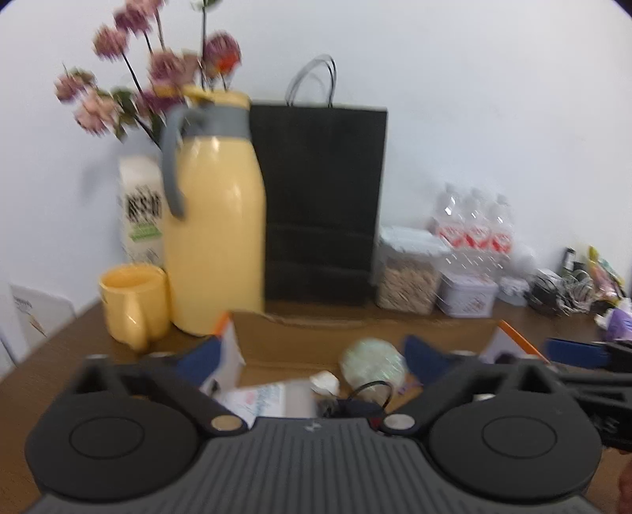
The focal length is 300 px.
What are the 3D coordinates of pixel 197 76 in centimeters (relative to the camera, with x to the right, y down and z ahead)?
(-17.5, -28.0, 35.0)

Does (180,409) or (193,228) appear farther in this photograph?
(193,228)

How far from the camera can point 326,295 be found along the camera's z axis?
489 mm

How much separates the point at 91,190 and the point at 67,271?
262mm

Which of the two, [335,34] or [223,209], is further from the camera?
[335,34]

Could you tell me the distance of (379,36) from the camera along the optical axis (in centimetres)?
44.7

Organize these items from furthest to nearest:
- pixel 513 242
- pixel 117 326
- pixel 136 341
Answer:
pixel 513 242 > pixel 117 326 > pixel 136 341

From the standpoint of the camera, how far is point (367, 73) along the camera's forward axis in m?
0.477

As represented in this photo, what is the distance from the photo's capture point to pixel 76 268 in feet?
2.032

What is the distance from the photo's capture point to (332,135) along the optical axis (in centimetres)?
42.1

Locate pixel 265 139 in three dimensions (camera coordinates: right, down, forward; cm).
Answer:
(-7.8, -19.8, 43.5)

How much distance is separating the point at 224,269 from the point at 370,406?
0.740ft

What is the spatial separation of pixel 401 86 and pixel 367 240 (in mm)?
322

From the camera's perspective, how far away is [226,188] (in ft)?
1.054

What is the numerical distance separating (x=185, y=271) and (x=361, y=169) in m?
0.289

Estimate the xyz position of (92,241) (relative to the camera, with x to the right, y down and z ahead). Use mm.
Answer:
(-564, -59, 595)

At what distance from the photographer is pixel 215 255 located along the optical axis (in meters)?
0.335

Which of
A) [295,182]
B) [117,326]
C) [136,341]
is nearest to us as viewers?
[136,341]

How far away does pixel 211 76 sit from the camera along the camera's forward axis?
0.295 meters

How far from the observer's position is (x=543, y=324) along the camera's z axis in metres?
0.448

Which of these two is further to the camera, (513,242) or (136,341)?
(513,242)

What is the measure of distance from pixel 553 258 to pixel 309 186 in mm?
637

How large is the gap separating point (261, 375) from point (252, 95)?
491mm
